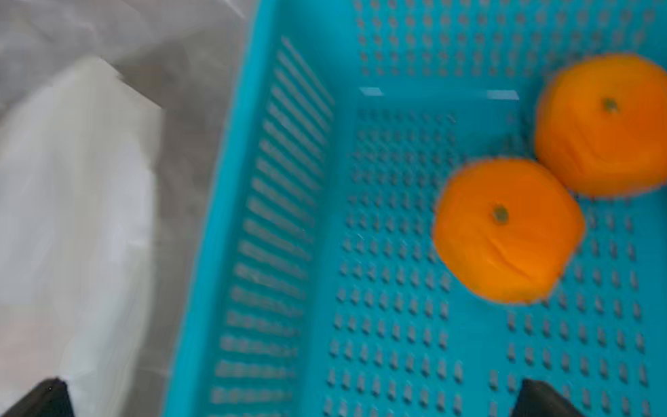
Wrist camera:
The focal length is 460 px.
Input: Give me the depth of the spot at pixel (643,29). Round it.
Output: Roughly 0.27 m.
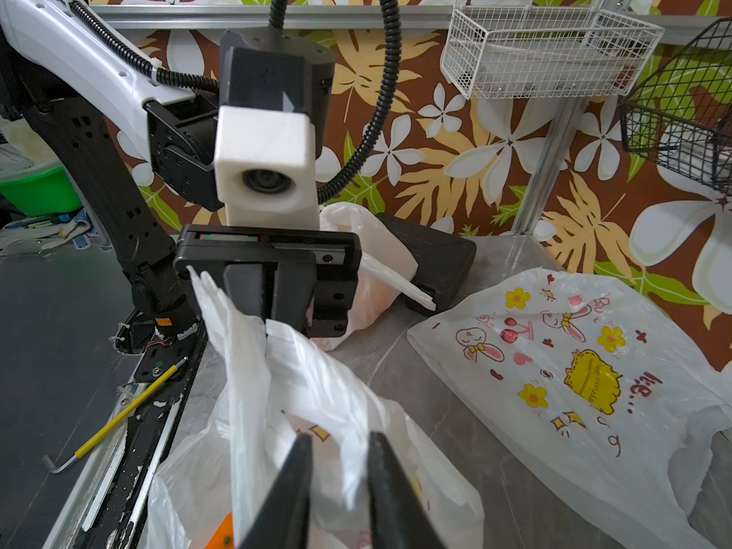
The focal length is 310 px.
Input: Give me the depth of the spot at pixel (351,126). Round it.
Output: Roughly 0.64 m.
